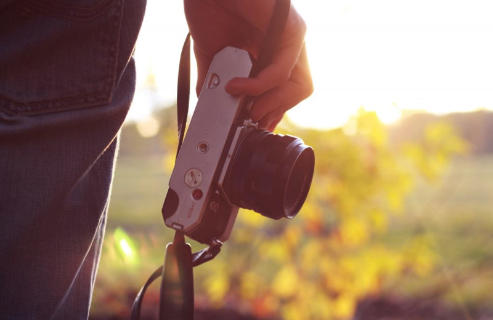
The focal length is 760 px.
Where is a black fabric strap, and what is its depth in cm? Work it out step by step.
Position in the image: (182, 91)
Edge pixels: (177, 155), (188, 33)
Apparent size = √((188 - 177)² + (155 - 33)²) = 122 px
Physical size ≈ 9.2 cm
Distance from the camera = focal length · physical size / apparent size = 760 · 9.2 / 122 = 57.3 cm
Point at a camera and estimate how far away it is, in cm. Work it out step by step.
Position in the image: (232, 161)
Edge pixels: (227, 239), (241, 50)
Apparent size = √((241 - 227)² + (239 - 50)²) = 190 px
Physical size ≈ 13.6 cm
Distance from the camera = focal length · physical size / apparent size = 760 · 13.6 / 190 = 54.4 cm
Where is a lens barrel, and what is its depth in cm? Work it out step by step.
Position in the image: (270, 173)
Edge pixels: (267, 131), (274, 218)
Apparent size = √((274 - 267)² + (218 - 131)²) = 87 px
Physical size ≈ 6.3 cm
Distance from the camera = focal length · physical size / apparent size = 760 · 6.3 / 87 = 55.0 cm
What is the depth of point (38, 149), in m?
0.443
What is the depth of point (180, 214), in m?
0.549
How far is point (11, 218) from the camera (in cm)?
43.5
